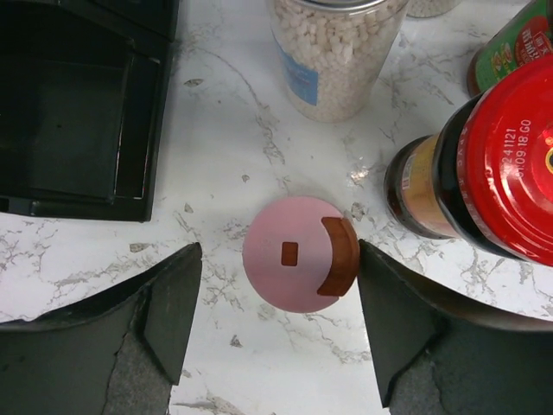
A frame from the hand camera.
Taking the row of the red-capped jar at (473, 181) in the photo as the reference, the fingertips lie below it.
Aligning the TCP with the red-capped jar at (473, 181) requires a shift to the right.
